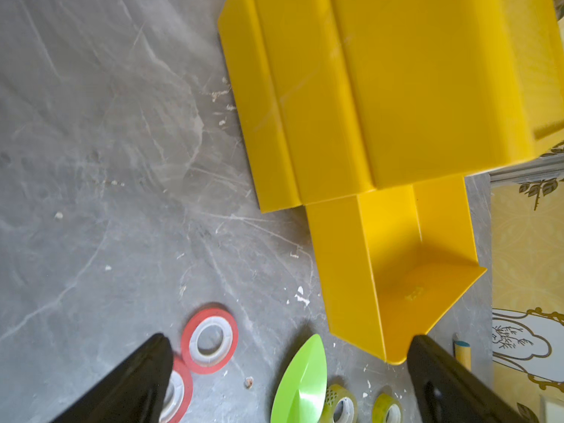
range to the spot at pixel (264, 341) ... 27.2 cm
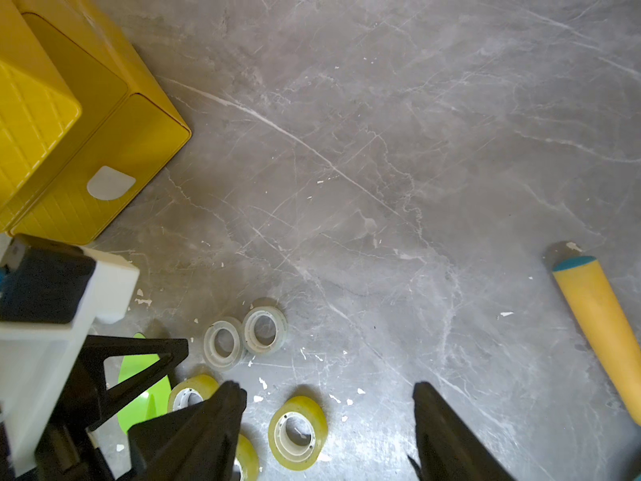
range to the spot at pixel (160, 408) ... 27.3 cm
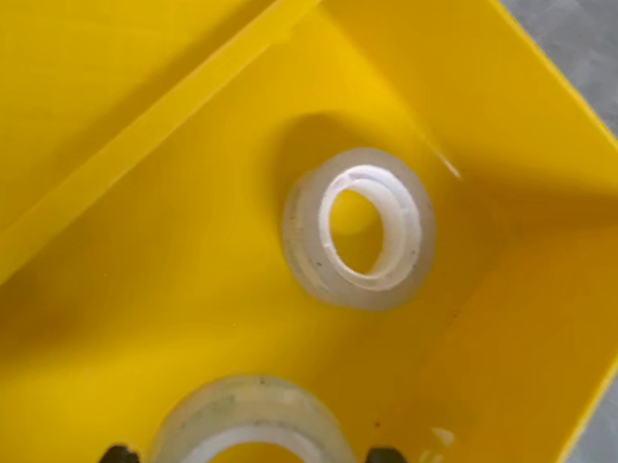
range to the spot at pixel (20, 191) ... 9.2 cm
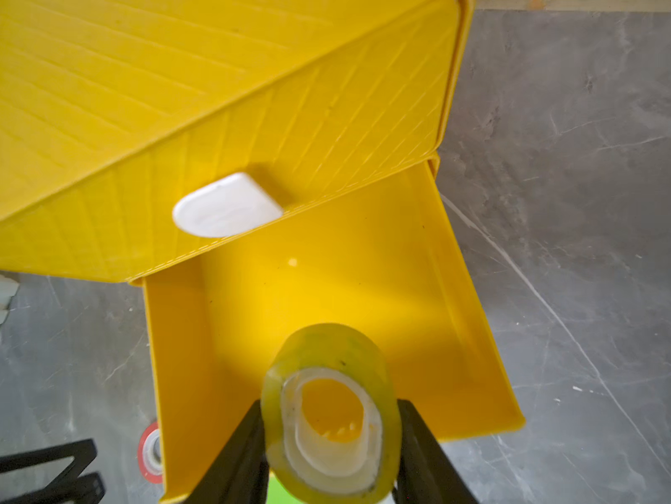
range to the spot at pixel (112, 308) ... 34.3 cm
